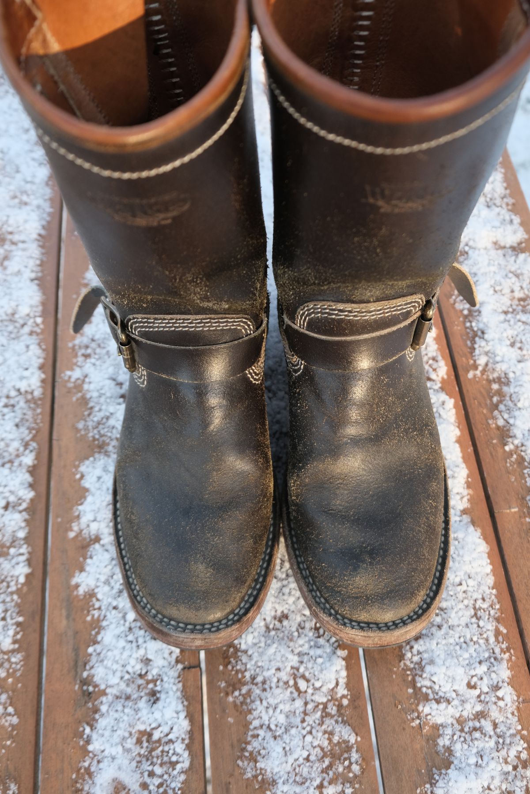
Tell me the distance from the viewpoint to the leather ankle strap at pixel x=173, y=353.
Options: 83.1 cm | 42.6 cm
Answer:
42.6 cm
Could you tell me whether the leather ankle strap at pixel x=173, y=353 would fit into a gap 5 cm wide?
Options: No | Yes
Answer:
Yes
